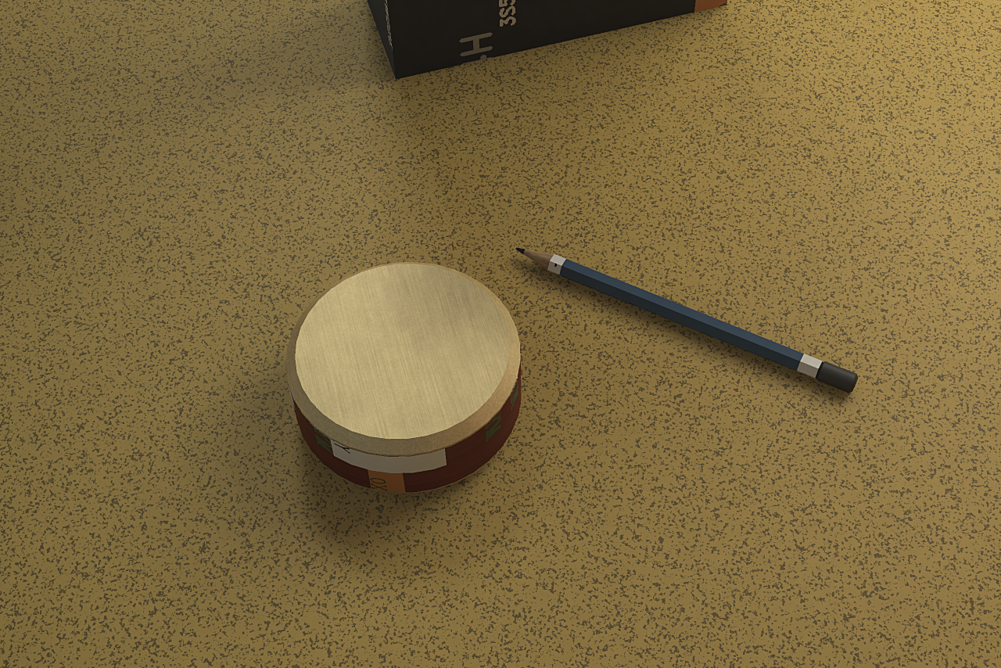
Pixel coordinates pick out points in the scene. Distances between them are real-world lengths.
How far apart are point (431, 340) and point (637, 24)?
222mm

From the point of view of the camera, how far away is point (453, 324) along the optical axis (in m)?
0.521

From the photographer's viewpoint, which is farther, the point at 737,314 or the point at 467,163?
the point at 467,163

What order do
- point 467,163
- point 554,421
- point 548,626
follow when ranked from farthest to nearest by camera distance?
point 467,163
point 554,421
point 548,626

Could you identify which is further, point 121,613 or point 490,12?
point 490,12

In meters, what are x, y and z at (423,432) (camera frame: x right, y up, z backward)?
(-0.027, -0.034, -0.494)

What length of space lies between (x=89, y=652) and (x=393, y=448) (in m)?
0.124

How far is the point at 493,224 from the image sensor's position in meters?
0.594

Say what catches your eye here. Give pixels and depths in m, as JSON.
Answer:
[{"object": "can", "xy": [405, 377], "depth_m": 0.508}]

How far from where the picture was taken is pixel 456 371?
0.509m

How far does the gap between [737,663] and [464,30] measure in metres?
0.303

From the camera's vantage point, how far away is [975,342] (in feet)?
1.817

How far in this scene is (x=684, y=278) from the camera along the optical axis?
22.64 inches

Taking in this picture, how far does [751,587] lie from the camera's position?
49.6 centimetres

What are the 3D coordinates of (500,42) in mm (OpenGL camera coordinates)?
(0, 131, -644)

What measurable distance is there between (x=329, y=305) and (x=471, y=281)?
53 mm

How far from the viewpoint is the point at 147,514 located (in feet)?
1.699

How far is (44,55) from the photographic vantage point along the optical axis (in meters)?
0.658
